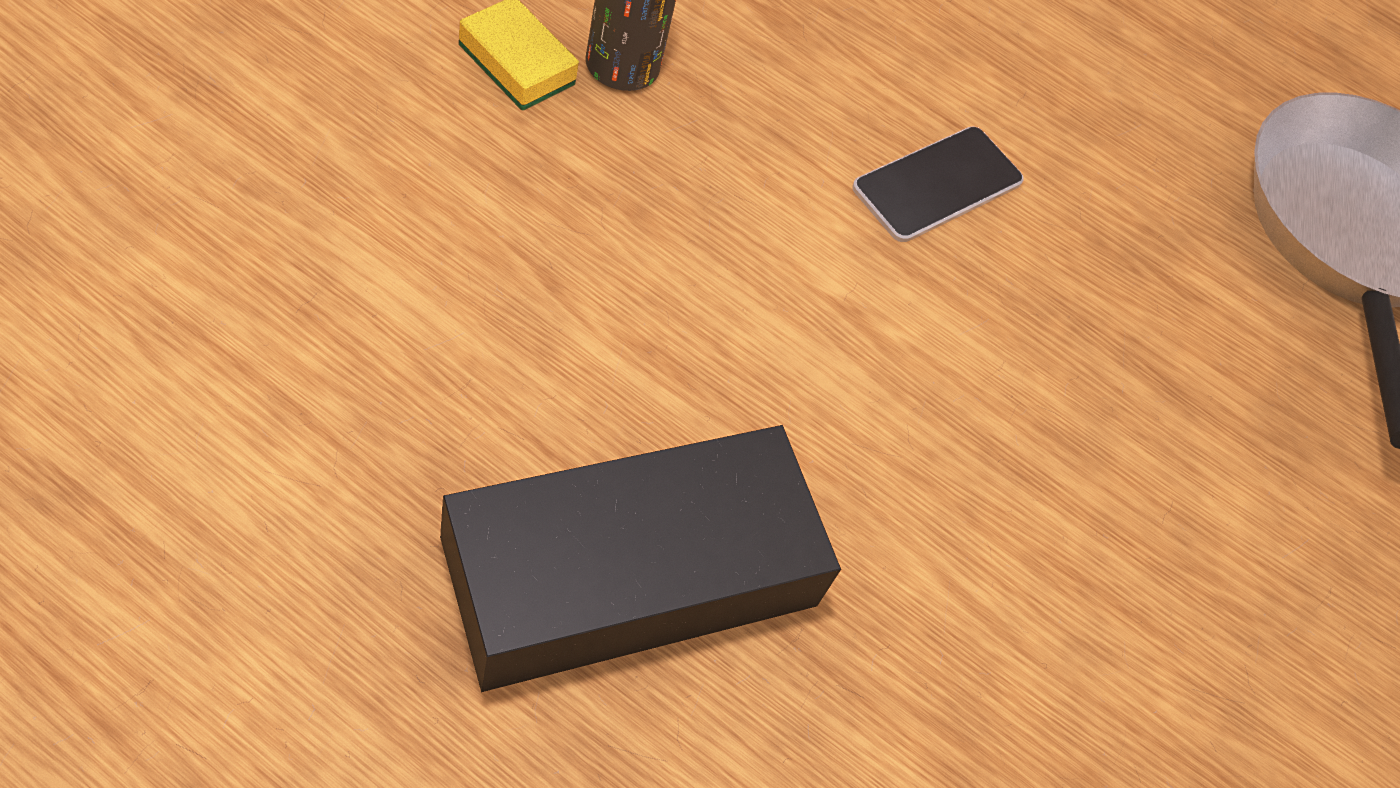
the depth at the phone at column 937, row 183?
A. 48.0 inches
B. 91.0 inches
A

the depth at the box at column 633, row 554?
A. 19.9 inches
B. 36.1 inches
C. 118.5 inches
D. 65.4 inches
B

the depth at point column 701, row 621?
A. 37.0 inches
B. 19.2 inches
A

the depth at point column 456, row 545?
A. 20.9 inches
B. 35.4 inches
B

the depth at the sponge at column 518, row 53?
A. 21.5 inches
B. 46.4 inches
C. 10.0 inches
B

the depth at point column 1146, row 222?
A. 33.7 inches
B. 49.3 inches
B

